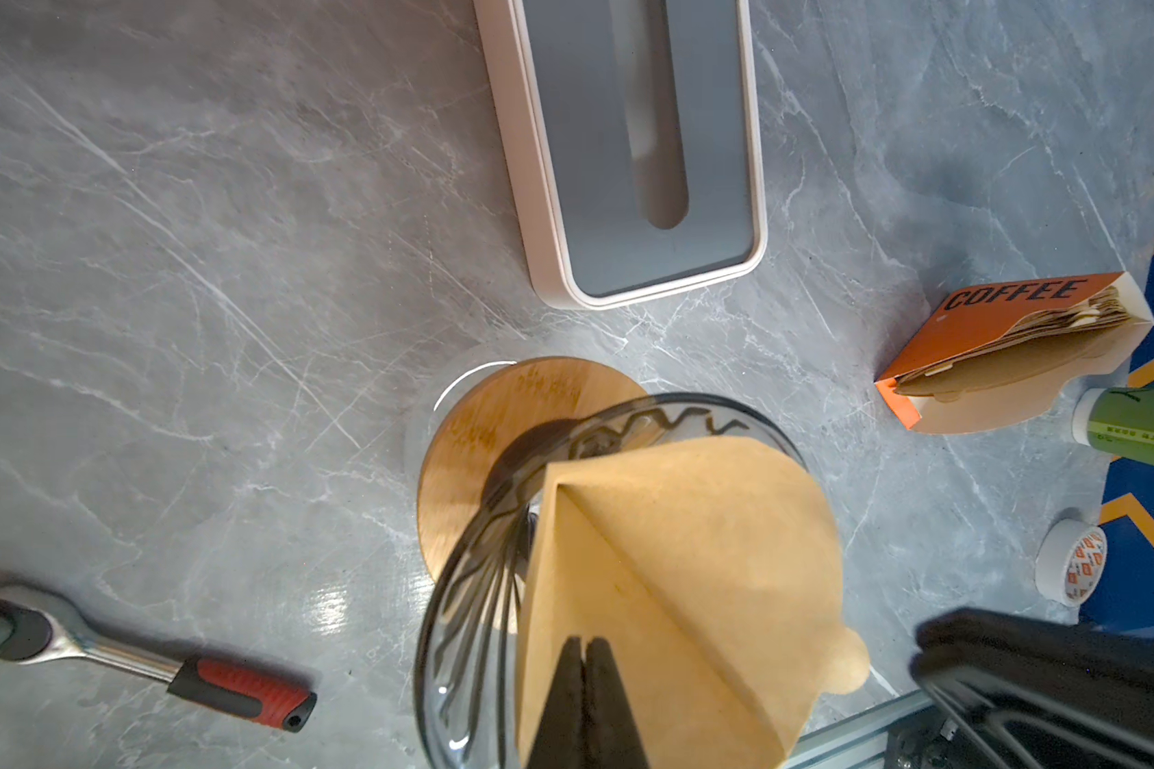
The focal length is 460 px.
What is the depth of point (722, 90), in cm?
23.5
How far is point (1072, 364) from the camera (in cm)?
32.5
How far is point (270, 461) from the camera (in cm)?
23.9
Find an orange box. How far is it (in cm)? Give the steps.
Position in the image: (1007, 383)
Edges: (1001, 283), (1028, 418)
Size in pixels = √((1028 - 1001)² + (418 - 283)²) = 138 px
Actual size ≈ 10.0 cm
Distance from the camera = focal length × actual size / size in pixels = 460 × 10.0 / 138 = 33.3 cm
